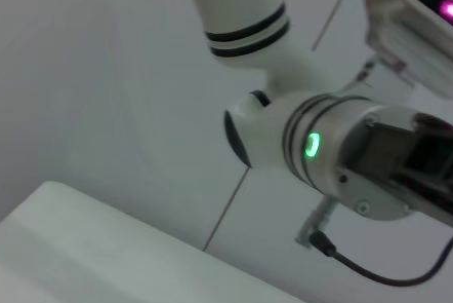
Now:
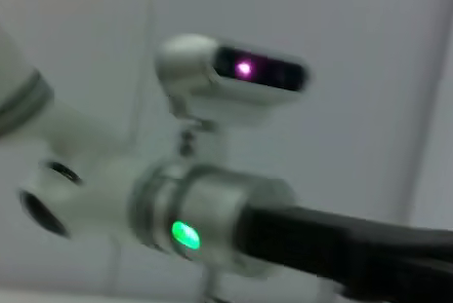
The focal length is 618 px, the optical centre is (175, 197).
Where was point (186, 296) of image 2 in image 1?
[278, 286]
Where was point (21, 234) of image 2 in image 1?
[151, 174]
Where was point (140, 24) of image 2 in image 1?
[336, 16]
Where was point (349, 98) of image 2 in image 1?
out of view
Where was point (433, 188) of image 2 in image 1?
out of view
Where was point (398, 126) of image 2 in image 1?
out of view
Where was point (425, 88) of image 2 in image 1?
out of view
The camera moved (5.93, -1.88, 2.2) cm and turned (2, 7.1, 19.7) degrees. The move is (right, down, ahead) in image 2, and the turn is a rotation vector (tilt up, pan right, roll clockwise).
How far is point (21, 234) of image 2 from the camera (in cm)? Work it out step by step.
In image 1: (151, 174)
Lens distortion: small
Without the rotation = (151, 174) rotated by (-2, -7.1, -19.7) degrees = (72, 218)
Disparity in x = 72 − 21 = 51 px
Pixels from centre = 72 − 175 = -103 px
Depth = (focal length × move right − pixels from centre × move ahead) / disparity = (618 × 5.93 − (-103) × 2.2) / 51 = (3664.74 − (-226.6)) / 51 = 3891.34 / 51 = 76.3 cm
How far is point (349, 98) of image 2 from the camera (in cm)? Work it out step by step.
In image 1: out of view, so can't triangulate
Depth ≈ 77.2 cm
